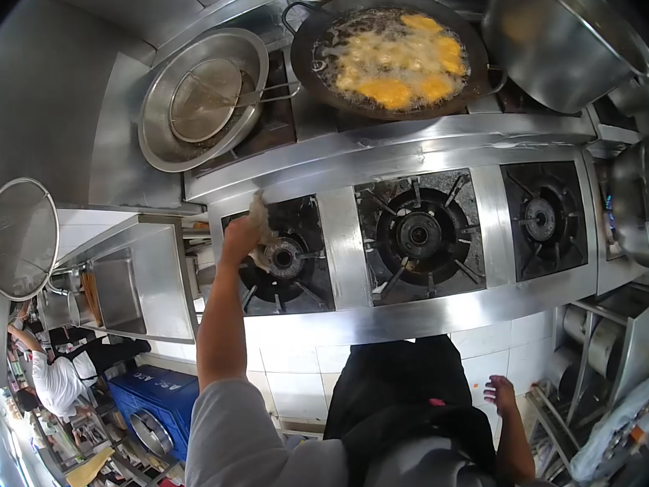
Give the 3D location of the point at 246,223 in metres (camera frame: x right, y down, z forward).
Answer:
(-0.184, -0.048, 0.582)

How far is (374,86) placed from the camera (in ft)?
1.382

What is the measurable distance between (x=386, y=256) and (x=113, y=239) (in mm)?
1031

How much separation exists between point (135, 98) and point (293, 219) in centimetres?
57.0

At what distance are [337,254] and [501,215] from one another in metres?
0.438

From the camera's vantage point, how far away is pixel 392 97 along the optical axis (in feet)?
1.355

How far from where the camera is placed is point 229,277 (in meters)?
0.484

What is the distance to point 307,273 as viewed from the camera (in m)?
0.704

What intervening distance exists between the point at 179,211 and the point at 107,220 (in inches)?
10.33

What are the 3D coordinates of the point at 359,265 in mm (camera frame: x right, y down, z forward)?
(87, 53, 625)

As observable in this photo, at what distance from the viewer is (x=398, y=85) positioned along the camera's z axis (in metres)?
0.409

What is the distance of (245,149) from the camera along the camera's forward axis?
569 millimetres

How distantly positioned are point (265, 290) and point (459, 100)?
0.675 m

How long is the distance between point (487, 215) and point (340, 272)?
40.5 cm

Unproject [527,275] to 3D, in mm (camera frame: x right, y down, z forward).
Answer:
(520, 77, 500)

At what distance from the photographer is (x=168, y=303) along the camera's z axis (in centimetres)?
70.8

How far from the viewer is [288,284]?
0.798 m

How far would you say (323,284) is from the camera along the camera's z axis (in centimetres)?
64.9
